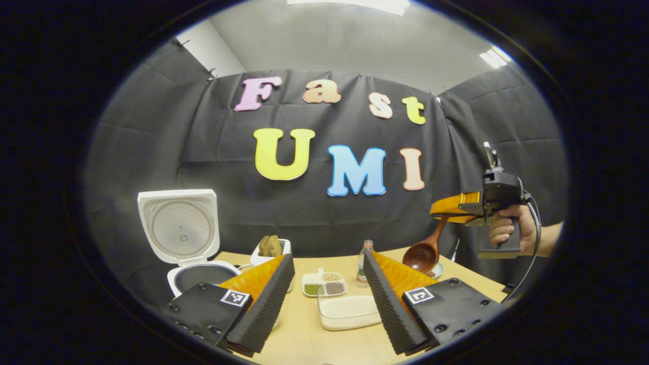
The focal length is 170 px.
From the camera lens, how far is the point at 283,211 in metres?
0.87

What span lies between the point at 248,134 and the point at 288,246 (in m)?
0.74

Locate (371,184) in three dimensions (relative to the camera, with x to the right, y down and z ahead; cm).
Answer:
(27.4, -0.7, 93.1)

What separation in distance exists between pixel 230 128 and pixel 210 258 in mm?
948

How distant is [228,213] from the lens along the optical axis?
807mm

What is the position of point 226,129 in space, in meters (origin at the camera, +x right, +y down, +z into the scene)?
(-0.616, -0.399, 0.816)

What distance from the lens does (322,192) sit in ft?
2.96

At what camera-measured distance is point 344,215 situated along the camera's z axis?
3.006ft

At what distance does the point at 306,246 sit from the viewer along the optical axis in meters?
0.90

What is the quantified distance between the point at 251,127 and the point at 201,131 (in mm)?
371

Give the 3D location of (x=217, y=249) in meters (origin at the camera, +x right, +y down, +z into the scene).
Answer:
(-0.374, 0.251, 0.428)

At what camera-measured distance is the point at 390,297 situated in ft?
0.22

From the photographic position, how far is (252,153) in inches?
33.33

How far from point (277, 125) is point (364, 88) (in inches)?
26.86

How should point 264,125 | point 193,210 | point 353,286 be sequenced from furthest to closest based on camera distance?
point 264,125
point 353,286
point 193,210

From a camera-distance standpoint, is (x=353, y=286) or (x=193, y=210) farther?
(x=353, y=286)

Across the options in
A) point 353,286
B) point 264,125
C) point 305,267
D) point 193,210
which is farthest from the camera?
point 264,125

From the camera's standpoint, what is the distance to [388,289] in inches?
3.01

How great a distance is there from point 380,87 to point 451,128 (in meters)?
0.63

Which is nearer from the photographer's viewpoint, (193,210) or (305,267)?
(193,210)

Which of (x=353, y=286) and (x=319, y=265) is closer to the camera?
(x=353, y=286)

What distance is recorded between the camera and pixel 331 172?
0.91 m

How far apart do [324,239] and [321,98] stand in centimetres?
100.9
